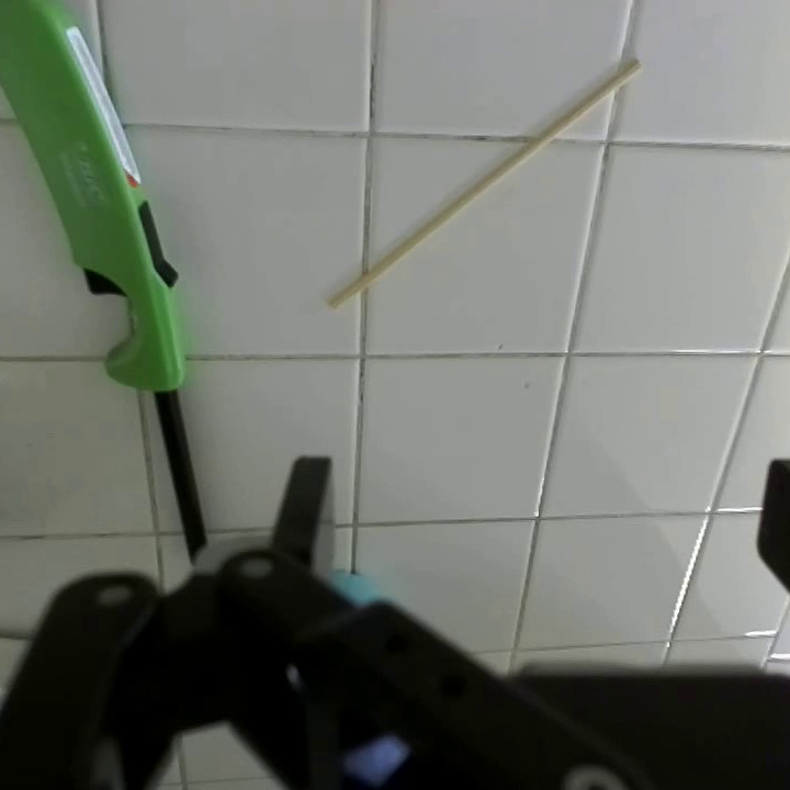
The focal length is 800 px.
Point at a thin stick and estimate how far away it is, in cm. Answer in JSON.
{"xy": [619, 78], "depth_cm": 36.5}
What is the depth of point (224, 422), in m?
0.43
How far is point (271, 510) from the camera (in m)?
0.46
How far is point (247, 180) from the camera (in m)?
0.37
